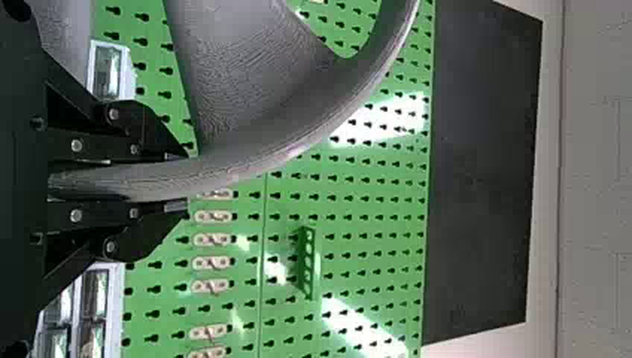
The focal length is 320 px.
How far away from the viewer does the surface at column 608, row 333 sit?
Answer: 46.7 in.
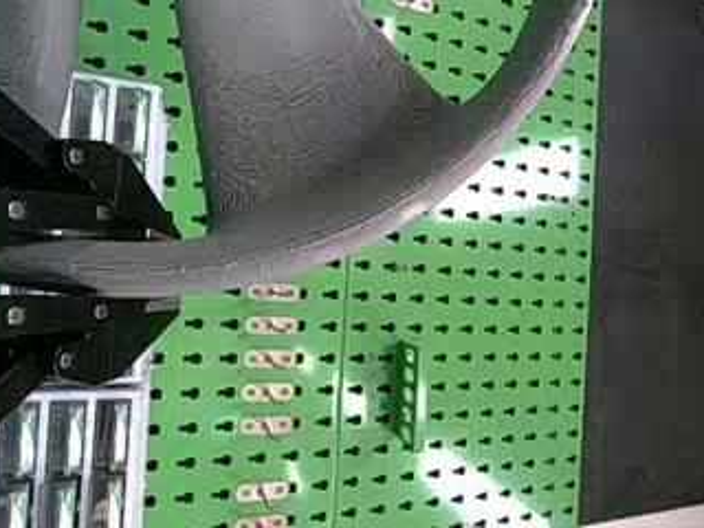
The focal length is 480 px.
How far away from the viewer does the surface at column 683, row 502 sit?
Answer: 41.0 in.
